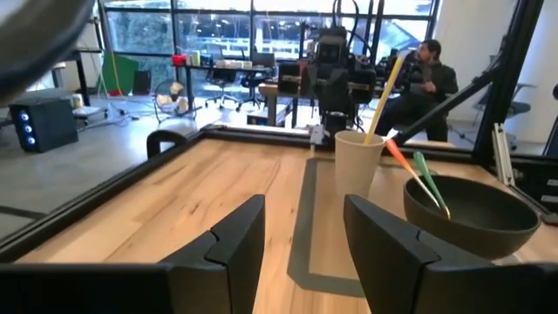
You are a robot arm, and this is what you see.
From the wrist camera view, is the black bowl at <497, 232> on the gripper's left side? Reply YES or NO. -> NO
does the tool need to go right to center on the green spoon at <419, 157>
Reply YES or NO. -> YES
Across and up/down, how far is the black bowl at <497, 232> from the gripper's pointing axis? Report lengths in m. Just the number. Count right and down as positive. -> [0.217, 0.117]
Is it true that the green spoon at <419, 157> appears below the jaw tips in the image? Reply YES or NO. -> NO
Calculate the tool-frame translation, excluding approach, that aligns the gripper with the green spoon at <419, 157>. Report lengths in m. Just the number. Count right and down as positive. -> [0.203, 0.090]
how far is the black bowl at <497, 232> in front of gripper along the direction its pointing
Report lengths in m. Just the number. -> 0.155
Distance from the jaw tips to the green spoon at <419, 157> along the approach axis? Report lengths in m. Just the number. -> 0.314
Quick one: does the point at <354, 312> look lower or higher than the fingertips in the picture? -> lower
